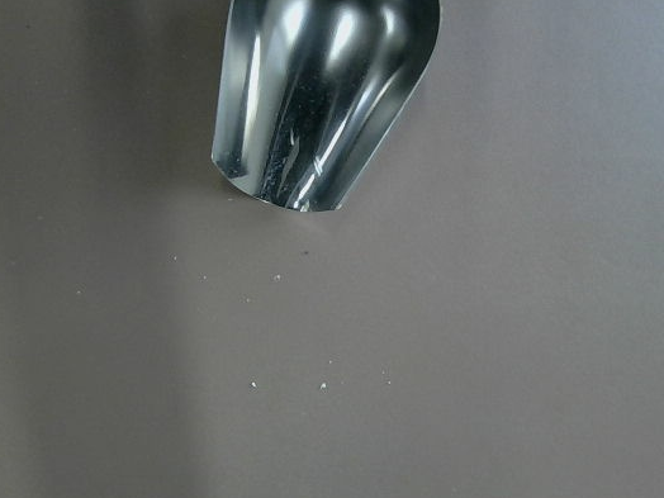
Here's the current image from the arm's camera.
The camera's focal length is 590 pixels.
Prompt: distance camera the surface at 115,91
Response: 303 millimeters

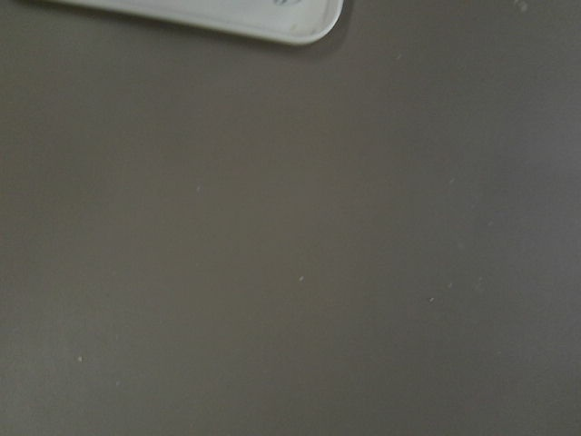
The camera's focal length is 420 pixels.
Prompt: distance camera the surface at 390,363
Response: 343 millimeters

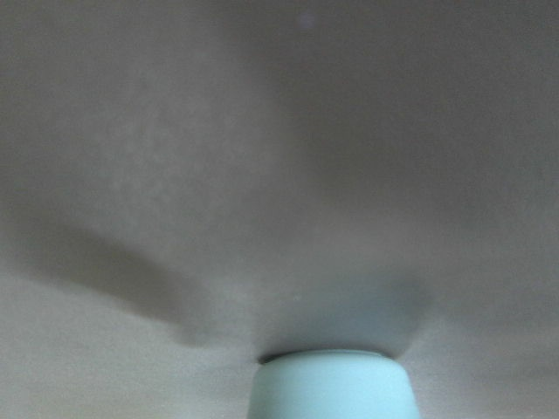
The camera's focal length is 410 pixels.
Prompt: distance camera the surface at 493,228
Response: 66 millimeters

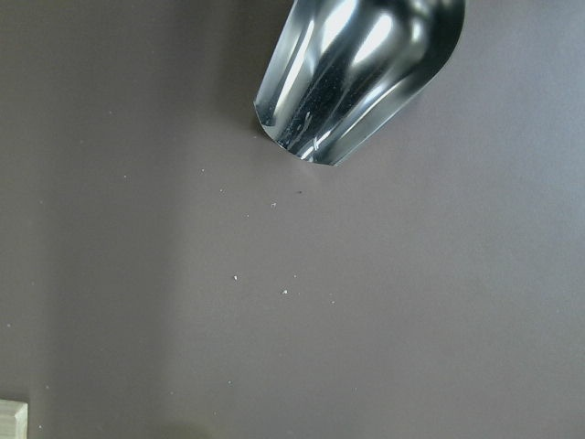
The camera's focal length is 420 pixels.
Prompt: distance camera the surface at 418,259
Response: 323 millimeters

